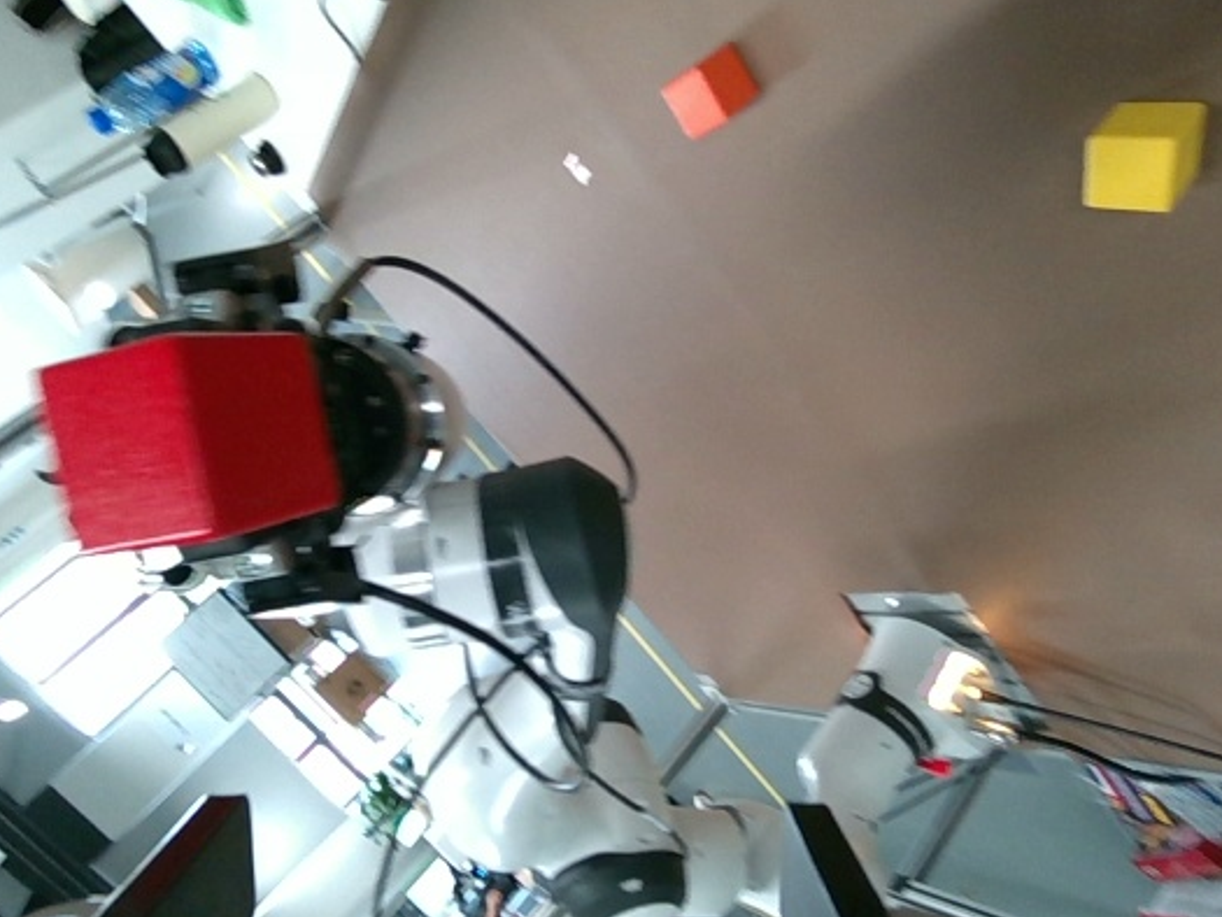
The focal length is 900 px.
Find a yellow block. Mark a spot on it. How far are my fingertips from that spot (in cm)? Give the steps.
Where the fingertips would meet: pixel (526, 820), depth ≈ 16.4 cm
Yellow block: pixel (1141, 157), depth ≈ 55.4 cm
Forward = object depth - fingertip depth = 55.4 - 16.4 = 39.0 cm
Right of the fingertips ≈ 35.6 cm
Down from the fingertips ≈ -26.9 cm
Total distance = sqrt(forward^2 + right^2 + down^2) = sqrt(39.0^2 + 35.6^2 + (-26.9)^2) = 59.3 cm
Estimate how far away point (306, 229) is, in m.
1.511
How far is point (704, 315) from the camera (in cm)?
103.0
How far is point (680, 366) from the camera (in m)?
1.131
